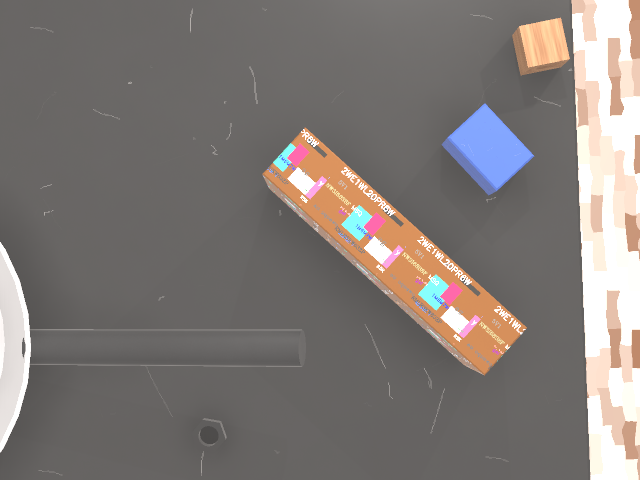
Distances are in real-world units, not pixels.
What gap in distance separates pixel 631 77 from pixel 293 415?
1041 millimetres

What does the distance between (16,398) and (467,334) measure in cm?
27.6

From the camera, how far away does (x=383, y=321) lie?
29.35 inches

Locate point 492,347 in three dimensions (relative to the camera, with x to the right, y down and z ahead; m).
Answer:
(0.098, 0.061, 0.651)

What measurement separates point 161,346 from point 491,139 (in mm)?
239

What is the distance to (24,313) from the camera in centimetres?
70.0

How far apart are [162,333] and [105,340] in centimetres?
3.5

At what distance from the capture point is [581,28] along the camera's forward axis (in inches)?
63.71

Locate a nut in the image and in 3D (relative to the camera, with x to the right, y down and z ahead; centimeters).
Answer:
[199, 441], at (-7.7, 12.8, 73.2)

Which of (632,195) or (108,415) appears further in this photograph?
(632,195)

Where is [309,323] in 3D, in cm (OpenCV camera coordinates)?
(-0.7, 5.4, 74.5)

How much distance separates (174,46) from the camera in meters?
0.753

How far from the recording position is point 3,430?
27.61 inches

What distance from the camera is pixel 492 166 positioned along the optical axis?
2.344 feet

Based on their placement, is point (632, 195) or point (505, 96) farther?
point (632, 195)

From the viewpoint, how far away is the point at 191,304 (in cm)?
74.6

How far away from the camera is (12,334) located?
72.4cm
